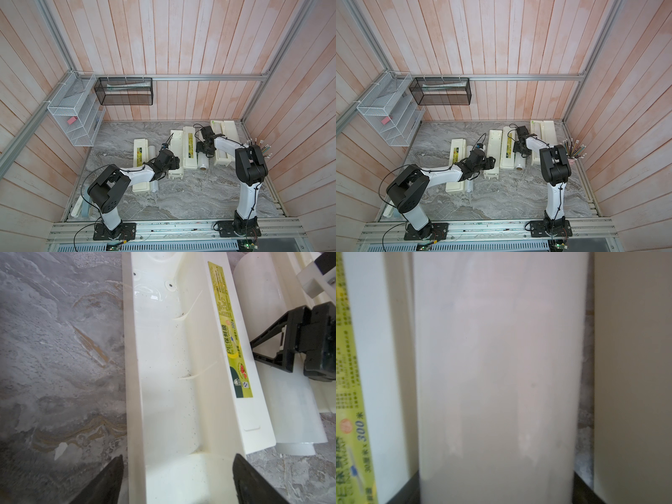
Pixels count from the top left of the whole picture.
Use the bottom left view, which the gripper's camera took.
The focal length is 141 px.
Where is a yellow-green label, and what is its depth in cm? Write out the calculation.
Location: (231, 334)
Opposite edges: (213, 263), (244, 397)
Size in the image = sqrt((244 - 213)^2 + (397 - 263)^2) = 138 px
Physical size: about 18.7 cm
Distance = focal length * physical size / size in the image = 141 * 18.7 / 138 = 19.1 cm
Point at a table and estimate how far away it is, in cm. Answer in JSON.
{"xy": [44, 339], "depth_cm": 13.3}
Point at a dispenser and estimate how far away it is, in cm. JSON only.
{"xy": [166, 393], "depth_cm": 16.7}
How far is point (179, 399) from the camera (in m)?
0.171
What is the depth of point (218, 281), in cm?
20.3
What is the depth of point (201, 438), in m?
0.169
